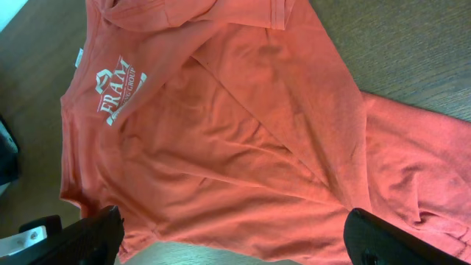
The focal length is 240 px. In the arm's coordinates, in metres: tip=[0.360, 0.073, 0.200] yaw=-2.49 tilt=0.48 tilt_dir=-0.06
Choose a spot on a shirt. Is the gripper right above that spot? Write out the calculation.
Shirt: pixel (243, 125)
Going straight down, the gripper lands at: (298, 142)
Offset right in the picture ≈ -0.071 m
Offset up in the picture ≈ 0.016 m
Picture right, in the arm's axes = (cos(yaw), sin(yaw)) = (cos(-2.49), sin(-2.49)) = (-0.795, -0.606)
Picture up, in the arm's axes = (-sin(yaw), cos(yaw)) = (0.606, -0.795)
Move = offset right × picture right + offset up × picture up = -0.071 × (-0.795, -0.606) + 0.016 × (0.606, -0.795) = (0.066, 0.030) m
Target = tip + move = (0.360, 0.073) + (0.066, 0.030) = (0.426, 0.103) m
Length of the move = √(0.066² + 0.030²) = 0.072 m
Lined up (within 0.02 m)? 0.072 ≥ 0.02, so no
